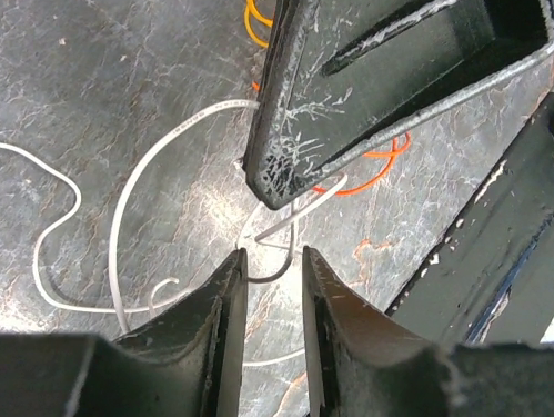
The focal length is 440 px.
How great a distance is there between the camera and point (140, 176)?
8.00 inches

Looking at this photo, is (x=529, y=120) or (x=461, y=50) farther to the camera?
(x=529, y=120)

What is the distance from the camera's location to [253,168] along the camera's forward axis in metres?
0.11

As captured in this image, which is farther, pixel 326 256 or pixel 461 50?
pixel 326 256

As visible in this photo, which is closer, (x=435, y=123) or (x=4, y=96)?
(x=4, y=96)

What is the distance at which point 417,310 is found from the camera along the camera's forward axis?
10.51 inches

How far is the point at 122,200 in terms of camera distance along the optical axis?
19.7 centimetres

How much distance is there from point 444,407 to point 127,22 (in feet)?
0.71

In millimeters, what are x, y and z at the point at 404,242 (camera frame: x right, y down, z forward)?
(78, 21, 265)

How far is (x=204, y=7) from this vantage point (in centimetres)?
21.8

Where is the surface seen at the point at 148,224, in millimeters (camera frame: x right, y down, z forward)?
(-60, 7, 204)

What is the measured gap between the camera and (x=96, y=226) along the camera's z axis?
0.640 feet

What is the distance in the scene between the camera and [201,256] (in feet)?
0.70

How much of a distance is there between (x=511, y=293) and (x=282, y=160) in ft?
0.85

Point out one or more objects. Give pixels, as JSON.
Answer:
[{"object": "white cable", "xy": [113, 254]}]

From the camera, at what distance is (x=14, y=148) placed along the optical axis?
0.566ft

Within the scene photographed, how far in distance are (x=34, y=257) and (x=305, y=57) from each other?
0.15m

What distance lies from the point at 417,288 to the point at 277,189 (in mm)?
187
